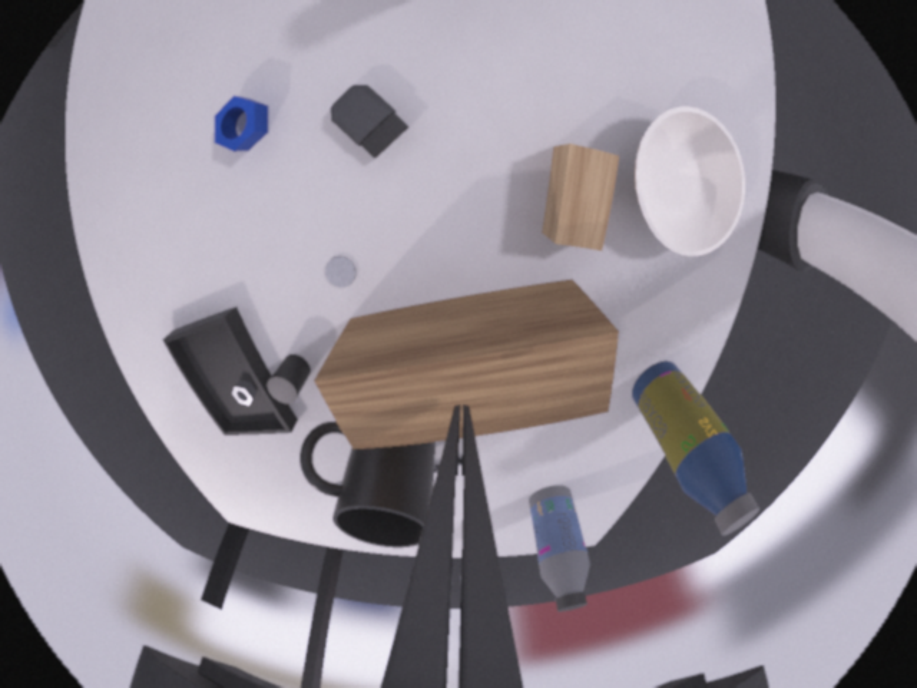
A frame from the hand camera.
Where does the bottle seen at column 695, row 445 sit, left or right, with respect to the gripper?
right

Which of the spot at column 457, row 95 and the cap seen at column 290, row 379 is closer to the fingertips of the robot arm?
the cap seen at column 290, row 379

In the end effector's frame, what displacement reaches the bowl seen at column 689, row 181? No need to be exact.
15 centimetres right, 11 centimetres up and 8 centimetres forward

Determine if the end effector, advanced 3 centimetres along its pointing direction, would still be short of the block seen at column 579, row 197. True or false?
true

Which way and how far, horizontally and vertically, to line the fingers up with the block seen at column 579, row 197? No need to be exact.
6 centimetres right and 9 centimetres up

sideways move needed to align with the coin seen at column 340, row 271? No need to be exact.
8 centimetres left

am i left of the spot at column 311, row 204
True or false?
false

